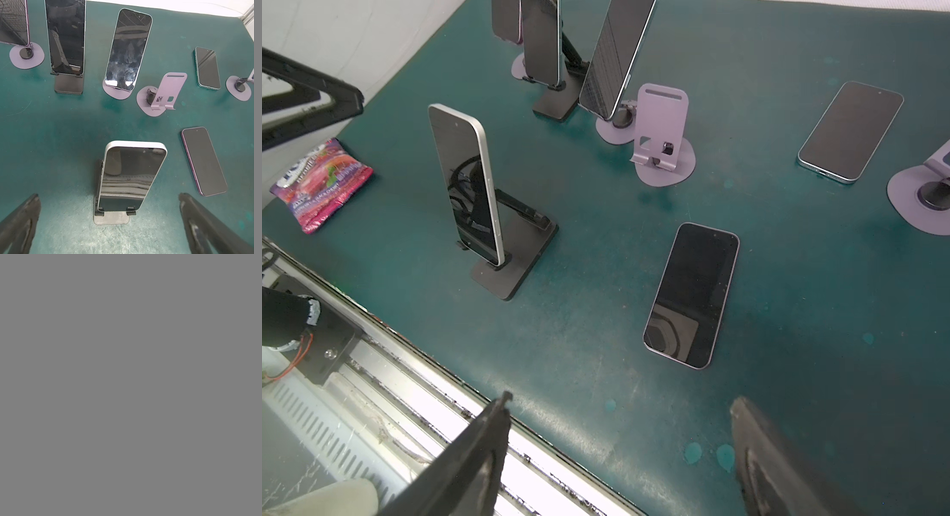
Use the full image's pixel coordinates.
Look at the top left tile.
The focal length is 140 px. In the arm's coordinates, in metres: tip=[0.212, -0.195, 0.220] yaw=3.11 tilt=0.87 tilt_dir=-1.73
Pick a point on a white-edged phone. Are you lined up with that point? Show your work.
White-edged phone: at (130, 176)
Spot straight below the gripper: (91, 191)
Error right in the image: about 0.042 m
Error up in the image: about 0.021 m
Image right, in the arm's axes = (cos(yaw), sin(yaw)) = (cos(3.11), sin(3.11)) = (-1.000, 0.032)
Image up, in the arm's axes = (-sin(yaw), cos(yaw)) = (-0.032, -1.000)
Move = error right * image right + error up * image up = 0.042 * (-1.000, 0.032) + 0.021 * (-0.032, -1.000) = (-0.043, -0.020) m
Target = tip + move = (0.212, -0.195) + (-0.043, -0.020) = (0.169, -0.215) m
Length of the move = sqrt((-0.043)^2 + (-0.020)^2) = 0.047 m
Lined up (within 0.02 m)? 0.047 >= 0.02, so no
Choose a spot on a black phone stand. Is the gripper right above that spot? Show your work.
Black phone stand: at (111, 217)
Spot straight below the gripper: (91, 191)
Error right in the image: about 0.040 m
Error up in the image: about -0.043 m
Image right, in the arm's axes = (cos(yaw), sin(yaw)) = (cos(3.11), sin(3.11)) = (-1.000, 0.032)
Image up, in the arm's axes = (-sin(yaw), cos(yaw)) = (-0.032, -1.000)
Move = error right * image right + error up * image up = 0.040 * (-1.000, 0.032) + (-0.043) * (-0.032, -1.000) = (-0.039, 0.044) m
Target = tip + move = (0.212, -0.195) + (-0.039, 0.044) = (0.173, -0.151) m
Length of the move = sqrt((-0.039)^2 + 0.044^2) = 0.059 m
Lined up (within 0.02 m)? 0.059 >= 0.02, so no
